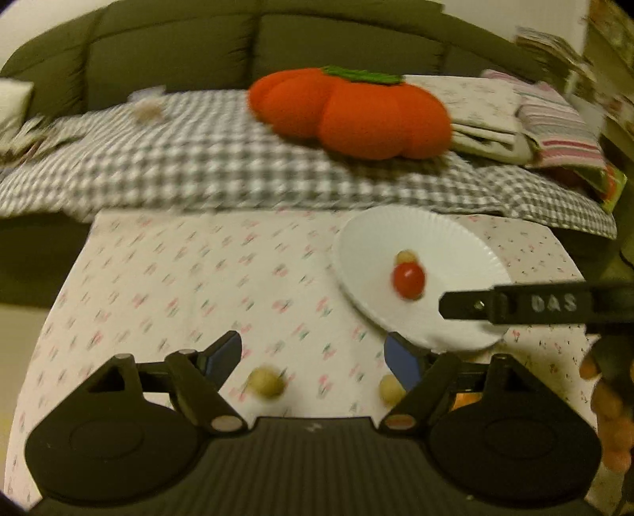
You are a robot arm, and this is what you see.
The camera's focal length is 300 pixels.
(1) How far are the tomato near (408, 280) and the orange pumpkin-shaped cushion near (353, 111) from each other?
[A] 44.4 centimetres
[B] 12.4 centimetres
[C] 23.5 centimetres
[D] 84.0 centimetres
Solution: [C] 23.5 centimetres
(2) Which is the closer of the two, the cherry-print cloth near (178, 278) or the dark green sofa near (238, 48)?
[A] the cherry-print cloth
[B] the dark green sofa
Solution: [A] the cherry-print cloth
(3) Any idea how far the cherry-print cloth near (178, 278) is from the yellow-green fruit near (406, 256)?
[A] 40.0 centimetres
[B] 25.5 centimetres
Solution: [B] 25.5 centimetres
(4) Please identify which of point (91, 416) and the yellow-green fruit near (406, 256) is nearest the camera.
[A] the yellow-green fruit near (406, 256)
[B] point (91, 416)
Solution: [B] point (91, 416)
